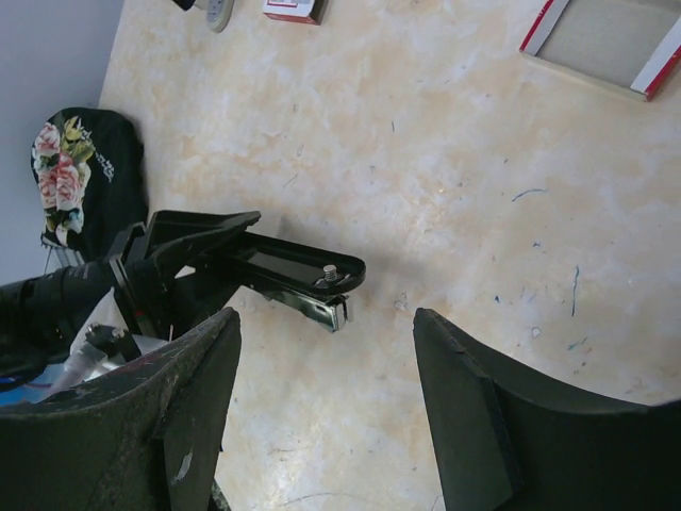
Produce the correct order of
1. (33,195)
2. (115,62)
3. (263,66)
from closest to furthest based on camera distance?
(263,66)
(115,62)
(33,195)

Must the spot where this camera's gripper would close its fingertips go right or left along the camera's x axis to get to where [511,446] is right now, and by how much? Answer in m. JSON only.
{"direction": "right", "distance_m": 0.033}

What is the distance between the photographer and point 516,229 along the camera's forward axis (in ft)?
0.730

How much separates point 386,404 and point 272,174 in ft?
0.690

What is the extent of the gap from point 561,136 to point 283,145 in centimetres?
21.9

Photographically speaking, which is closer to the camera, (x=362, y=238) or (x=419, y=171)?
(x=419, y=171)

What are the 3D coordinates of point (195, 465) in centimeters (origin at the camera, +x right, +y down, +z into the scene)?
(-3.4, 4.9, 9.8)

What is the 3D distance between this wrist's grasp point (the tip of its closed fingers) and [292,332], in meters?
0.194

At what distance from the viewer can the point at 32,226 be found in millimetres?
757

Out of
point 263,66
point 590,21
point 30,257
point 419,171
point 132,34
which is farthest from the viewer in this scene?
point 30,257

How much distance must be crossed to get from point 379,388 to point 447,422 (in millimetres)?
174

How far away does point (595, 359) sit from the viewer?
0.195 meters

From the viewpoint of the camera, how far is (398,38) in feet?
0.920

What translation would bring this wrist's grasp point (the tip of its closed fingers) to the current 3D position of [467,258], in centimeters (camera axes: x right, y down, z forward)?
(7.7, -2.1, 9.1)

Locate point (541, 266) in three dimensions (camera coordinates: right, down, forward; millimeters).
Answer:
(103, 4, 213)

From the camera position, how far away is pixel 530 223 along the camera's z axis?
8.58 inches

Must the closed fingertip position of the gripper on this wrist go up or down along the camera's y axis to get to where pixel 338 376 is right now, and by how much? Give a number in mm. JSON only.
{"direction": "down", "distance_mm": 64}

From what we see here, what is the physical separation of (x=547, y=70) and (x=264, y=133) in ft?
0.776

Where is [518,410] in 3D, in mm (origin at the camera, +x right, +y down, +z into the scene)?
(29, 25, 68)

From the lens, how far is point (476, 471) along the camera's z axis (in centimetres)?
8.7

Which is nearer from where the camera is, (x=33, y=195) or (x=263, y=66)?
(x=263, y=66)

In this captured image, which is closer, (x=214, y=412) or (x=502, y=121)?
(x=214, y=412)

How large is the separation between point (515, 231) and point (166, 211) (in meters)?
0.249

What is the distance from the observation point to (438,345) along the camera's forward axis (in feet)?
0.379

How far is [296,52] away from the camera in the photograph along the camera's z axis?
0.349m

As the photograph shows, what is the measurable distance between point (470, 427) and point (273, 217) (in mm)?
289

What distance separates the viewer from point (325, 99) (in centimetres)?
32.4
